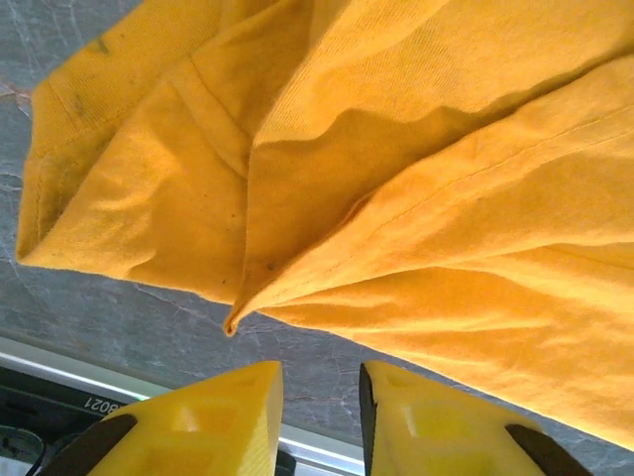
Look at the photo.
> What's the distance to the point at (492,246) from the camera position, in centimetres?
I'd estimate 13.6cm.
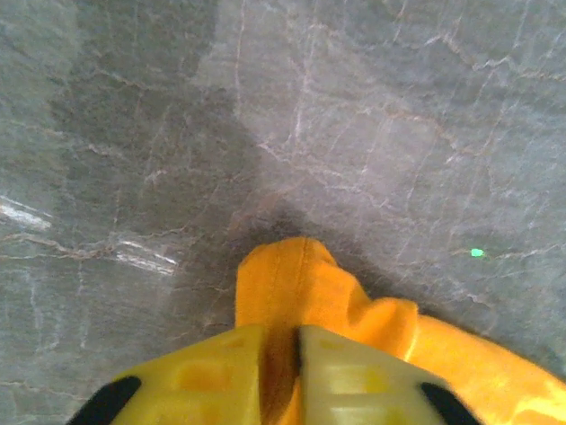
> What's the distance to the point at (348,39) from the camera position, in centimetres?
I'd estimate 9.5cm.
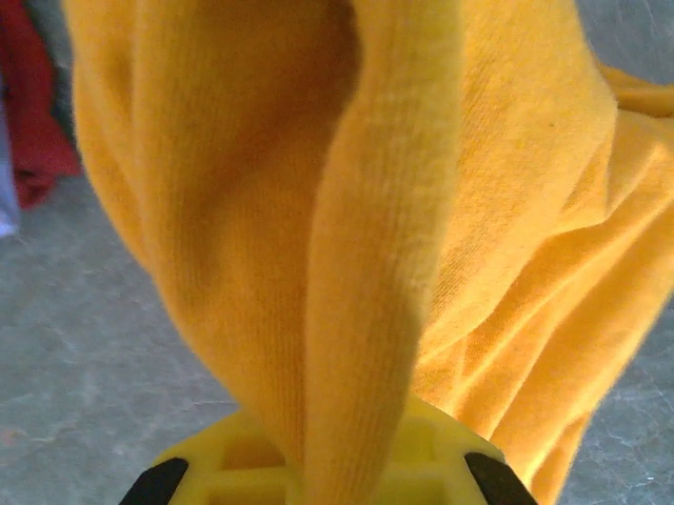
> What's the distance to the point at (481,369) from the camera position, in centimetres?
I'd estimate 17.8cm.
